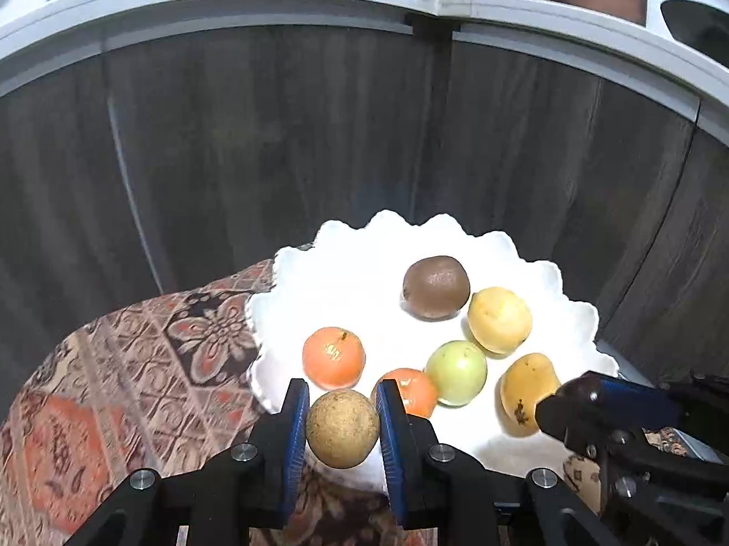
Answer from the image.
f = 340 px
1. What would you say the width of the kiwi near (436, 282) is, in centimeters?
6.1 centimeters.
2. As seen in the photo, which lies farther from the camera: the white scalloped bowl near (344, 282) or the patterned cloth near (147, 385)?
The white scalloped bowl.
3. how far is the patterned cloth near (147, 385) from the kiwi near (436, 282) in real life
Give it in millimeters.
263 millimeters.
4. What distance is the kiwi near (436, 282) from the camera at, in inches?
11.3 inches.
